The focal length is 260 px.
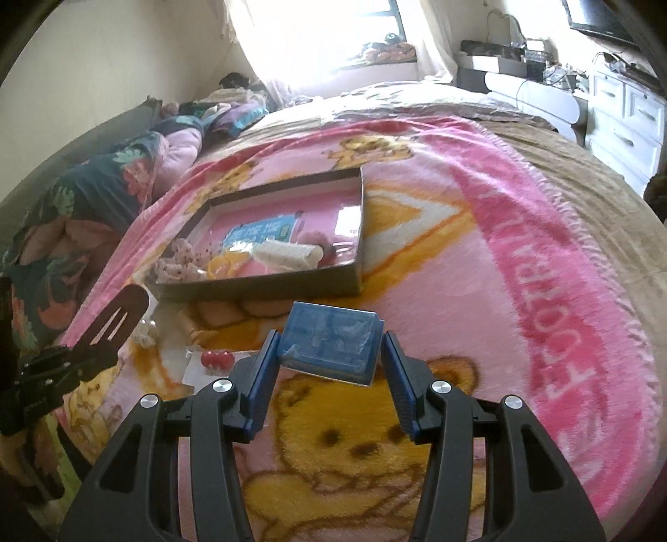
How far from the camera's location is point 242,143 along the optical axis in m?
1.005

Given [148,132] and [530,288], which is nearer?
[530,288]

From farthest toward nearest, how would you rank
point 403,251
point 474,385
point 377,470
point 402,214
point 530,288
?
point 402,214 → point 403,251 → point 530,288 → point 474,385 → point 377,470

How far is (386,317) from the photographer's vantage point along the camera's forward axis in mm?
221

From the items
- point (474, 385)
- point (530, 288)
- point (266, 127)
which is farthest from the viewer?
point (266, 127)

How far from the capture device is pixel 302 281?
9.56 inches

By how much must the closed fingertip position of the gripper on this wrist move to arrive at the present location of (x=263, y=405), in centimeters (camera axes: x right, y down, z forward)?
(-2.5, 1.1, -4.8)

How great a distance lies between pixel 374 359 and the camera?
0.328 feet

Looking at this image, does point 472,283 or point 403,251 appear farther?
point 403,251

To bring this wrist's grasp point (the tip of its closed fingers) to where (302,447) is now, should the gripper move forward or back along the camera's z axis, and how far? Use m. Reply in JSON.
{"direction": "forward", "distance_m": 0.023}

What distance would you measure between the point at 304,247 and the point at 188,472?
24.4 centimetres

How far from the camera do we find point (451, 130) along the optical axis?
0.508 m

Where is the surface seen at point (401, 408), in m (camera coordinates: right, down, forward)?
(0.025, 0.047, 0.078)

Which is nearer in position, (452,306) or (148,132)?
(452,306)

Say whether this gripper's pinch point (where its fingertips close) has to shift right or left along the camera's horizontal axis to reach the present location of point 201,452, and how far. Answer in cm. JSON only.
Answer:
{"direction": "left", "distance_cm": 3.3}

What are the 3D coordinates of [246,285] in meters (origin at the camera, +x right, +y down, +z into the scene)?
(-0.088, 0.012, 0.256)

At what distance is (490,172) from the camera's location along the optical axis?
1.122ft

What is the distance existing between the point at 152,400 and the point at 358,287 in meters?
0.203

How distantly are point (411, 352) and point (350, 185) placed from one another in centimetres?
29.3

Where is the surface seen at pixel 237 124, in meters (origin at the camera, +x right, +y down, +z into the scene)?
(-0.518, -0.830, 1.180)

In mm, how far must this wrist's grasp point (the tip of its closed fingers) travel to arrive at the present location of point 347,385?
73

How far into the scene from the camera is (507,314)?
184 millimetres

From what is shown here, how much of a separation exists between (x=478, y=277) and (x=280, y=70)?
2847mm

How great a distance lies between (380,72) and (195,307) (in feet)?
9.420

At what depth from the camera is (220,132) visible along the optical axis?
3.708ft

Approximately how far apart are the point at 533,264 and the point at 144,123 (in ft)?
7.742

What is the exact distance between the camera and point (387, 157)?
0.460 metres
